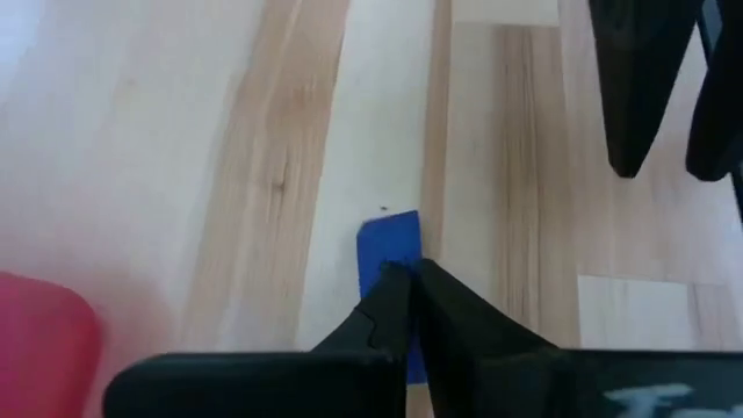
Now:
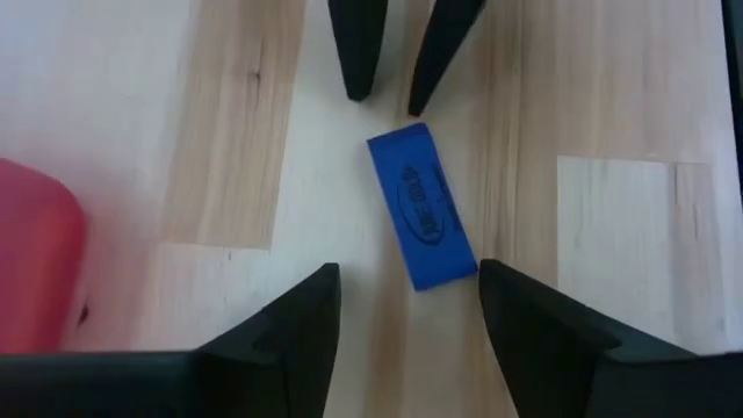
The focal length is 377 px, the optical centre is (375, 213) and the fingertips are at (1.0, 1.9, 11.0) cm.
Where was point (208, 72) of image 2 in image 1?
[234, 180]
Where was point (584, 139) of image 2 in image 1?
[602, 258]
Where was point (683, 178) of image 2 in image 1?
[703, 300]
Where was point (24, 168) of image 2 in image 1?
[30, 280]
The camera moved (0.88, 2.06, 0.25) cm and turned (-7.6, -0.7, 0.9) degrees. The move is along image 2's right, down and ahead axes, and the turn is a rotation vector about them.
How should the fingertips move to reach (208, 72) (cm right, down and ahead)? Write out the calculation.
Match in image 1: (234, 180)
Lens distortion: small
Without the rotation = (234, 180) rotated by (7.6, 0.7, -0.9) degrees = (236, 131)
Shift in y = 131 - 72 = 59 px
Pixels from centre = 131 - 213 = -82 px
Depth = (focal length * move down - pixels from centre * move ahead) / shift = (377 * 2.06 - (-82) * 0.25) / 59 = (776.62 - (-20.5)) / 59 = 797.12 / 59 = 13.5 cm
Right of the camera = (x - centre x) * depth / focal length = (208 - 375) * 13.5 / 377 = -6.0 cm
Down from the camera = (y - centre y) * depth / focal length = (72 - 213) * 13.5 / 377 = -5.0 cm
From the fingertips = (right, down, depth) - fingertips = (-6.0, -5.0, 13.5) - (1.0, 1.9, 11.0) = (-7.0, -6.9, 2.5) cm
Between the fingers? no
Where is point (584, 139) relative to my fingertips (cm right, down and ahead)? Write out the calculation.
Match in image 1: (602, 258)
Lens distortion: small
Without the rotation = (602, 258) rotated by (7.6, 0.7, -0.9) degrees = (607, 204)
Shift in y = 204 - 139 = 65 px
Pixels from centre = 204 - 213 = -9 px
Depth = (focal length * move down - pixels from centre * move ahead) / shift = (377 * 2.06 - (-9) * 0.25) / 65 = (776.62 - (-2.25)) / 65 = 778.87 / 65 = 12.0 cm
Right of the camera = (x - centre x) * depth / focal length = (584 - 375) * 12.0 / 377 = 6.7 cm
Down from the camera = (y - centre y) * depth / focal length = (139 - 213) * 12.0 / 377 = -2.4 cm
From the fingertips = (right, down, depth) - fingertips = (6.7, -2.4, 12.0) - (1.0, 1.9, 11.0) = (5.7, -4.3, 1.0) cm
Between the fingers? no
